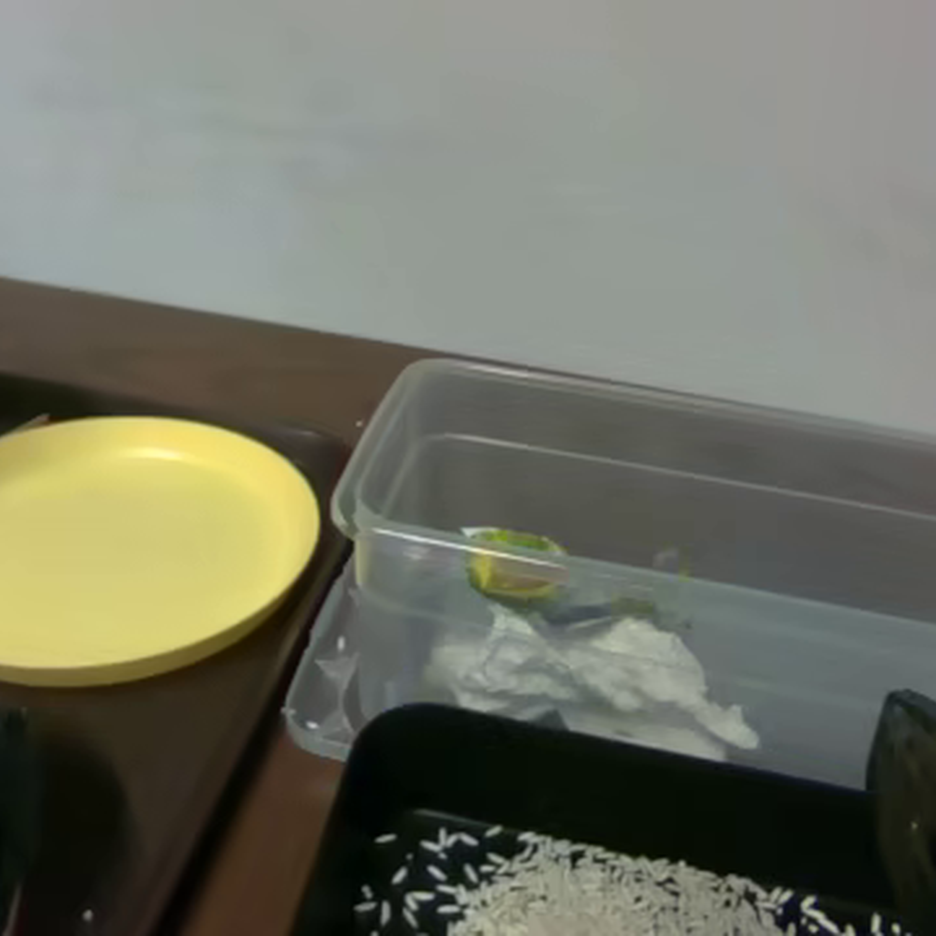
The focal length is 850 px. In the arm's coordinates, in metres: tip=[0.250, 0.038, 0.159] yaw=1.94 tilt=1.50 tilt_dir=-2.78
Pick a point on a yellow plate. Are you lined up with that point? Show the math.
Yellow plate: pixel (84, 557)
Spot straight below the gripper: below the picture
Gap right in the picture ≈ -0.148 m
Gap up in the picture ≈ 0.239 m
Picture right, in the arm's axes = (cos(yaw), sin(yaw)) = (cos(1.94), sin(1.94)) = (-0.361, 0.933)
Picture up, in the arm's axes = (-sin(yaw), cos(yaw)) = (-0.933, -0.361)
Move = gap right × picture right + gap up × picture up = -0.148 × (-0.361, 0.933) + 0.239 × (-0.933, -0.361) = (-0.170, -0.224) m
New position = tip + move = (0.250, 0.038) + (-0.170, -0.224) = (0.080, -0.186) m
Length of the move = √((-0.170)² + (-0.224)²) = 0.281 m
Lined up (within 0.02 m)? 0.281 ≥ 0.02, so no
